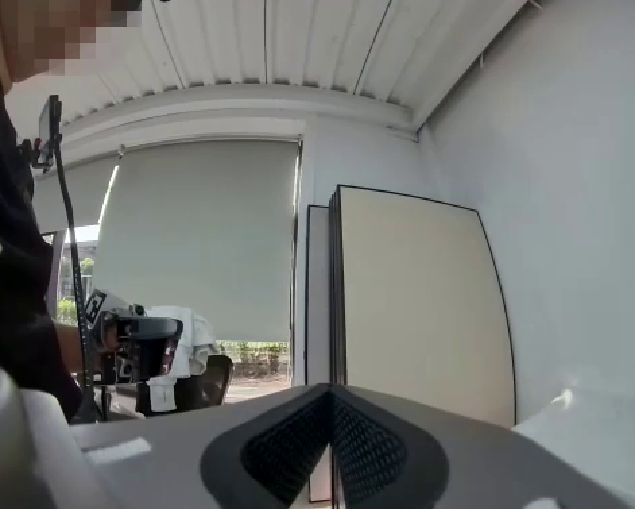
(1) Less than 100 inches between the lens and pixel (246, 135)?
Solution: yes
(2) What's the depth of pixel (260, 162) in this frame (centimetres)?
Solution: 164.7 centimetres
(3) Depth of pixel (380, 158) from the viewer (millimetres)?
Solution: 1570 millimetres
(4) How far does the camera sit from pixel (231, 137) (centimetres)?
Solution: 166.1 centimetres
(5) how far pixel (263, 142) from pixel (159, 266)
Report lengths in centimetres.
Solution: 131.3 centimetres
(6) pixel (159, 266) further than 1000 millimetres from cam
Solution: yes
